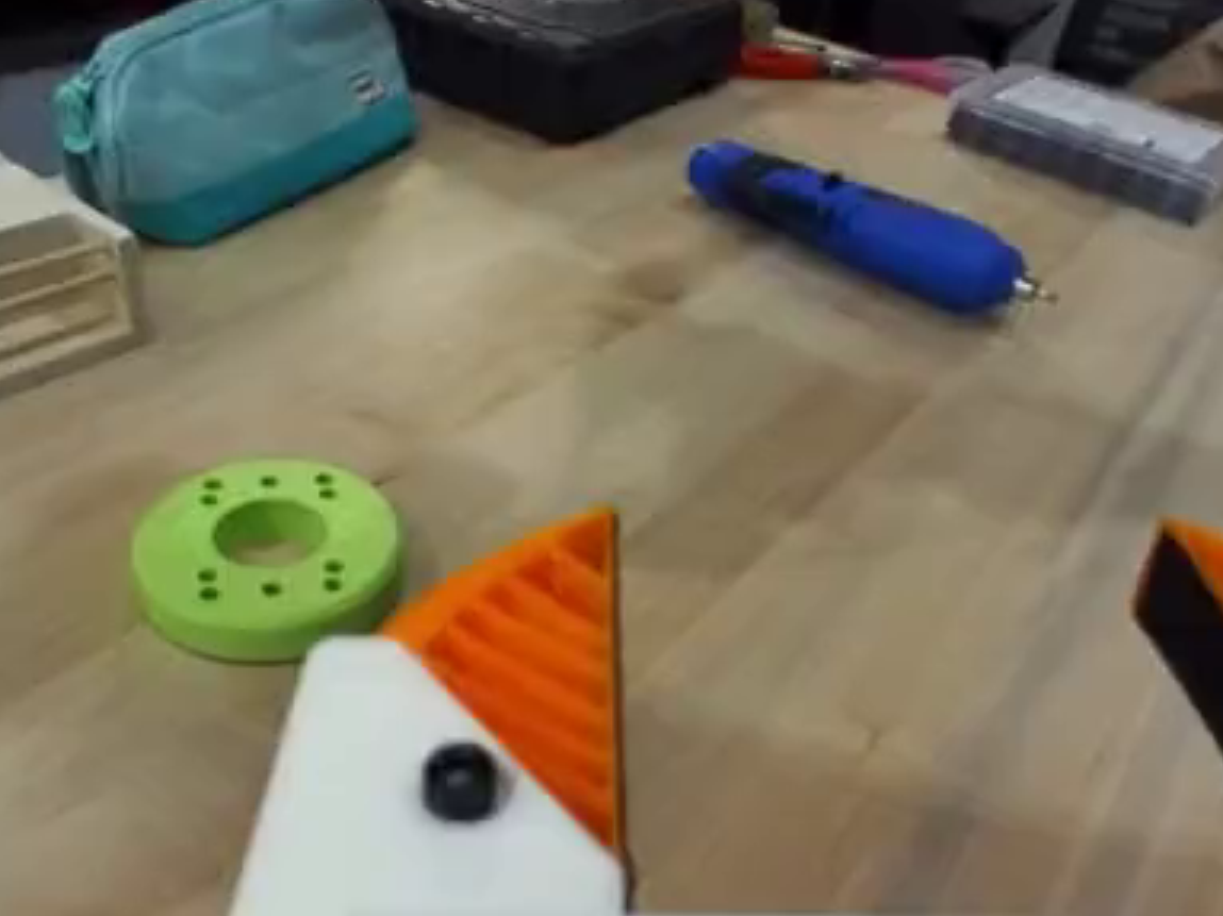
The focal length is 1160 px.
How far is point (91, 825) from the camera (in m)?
0.321
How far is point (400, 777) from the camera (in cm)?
13.2
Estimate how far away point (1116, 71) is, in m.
1.698
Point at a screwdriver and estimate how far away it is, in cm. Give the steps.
Location: (857, 228)
Edges: (691, 150), (1034, 299)
Size in pixels = √((1034 − 691)² + (299 − 150)²) = 374 px
Real size ≈ 21.5 cm
Depth = focal length × real size / size in pixels = 1160 × 21.5 / 374 = 66.7 cm
